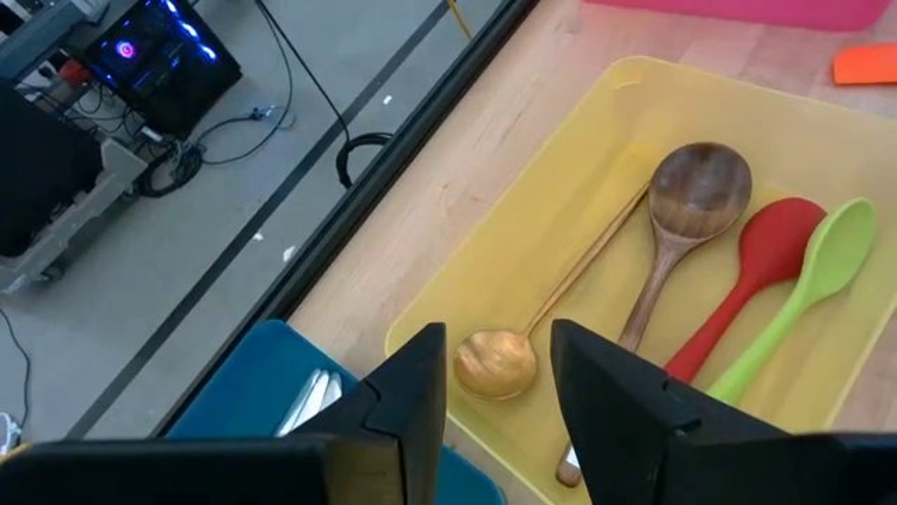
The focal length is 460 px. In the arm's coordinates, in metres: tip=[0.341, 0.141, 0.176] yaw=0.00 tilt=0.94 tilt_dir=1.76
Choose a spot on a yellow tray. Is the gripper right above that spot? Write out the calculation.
Yellow tray: pixel (562, 183)
Going straight down, the gripper lands at: (550, 458)
Gap right in the image ≈ 0.030 m
Gap up in the image ≈ 0.174 m
Image right, in the arm's axes = (cos(yaw), sin(yaw)) = (cos(0.00), sin(0.00)) = (1.000, 0.000)
Image up, in the arm's axes = (-sin(yaw), cos(yaw)) = (0.000, 1.000)
Move = gap right × image right + gap up × image up = 0.030 × (1.000, 0.000) + 0.174 × (0.000, 1.000) = (0.030, 0.174) m
New position = tip + move = (0.341, 0.141) + (0.030, 0.174) = (0.371, 0.315) m
Length of the move = √(0.030² + 0.174²) = 0.177 m
Lined up (within 0.02 m)? 0.177 ≥ 0.02, so no
